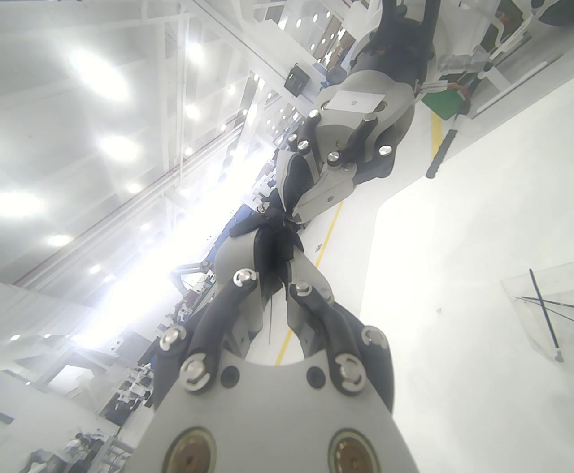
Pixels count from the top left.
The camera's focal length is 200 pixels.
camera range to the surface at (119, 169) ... 8.41 metres.
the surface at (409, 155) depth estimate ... 2.44 metres.
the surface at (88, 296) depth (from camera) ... 10.30 metres.
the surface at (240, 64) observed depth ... 8.35 metres.
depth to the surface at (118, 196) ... 9.20 metres.
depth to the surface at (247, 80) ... 9.05 metres.
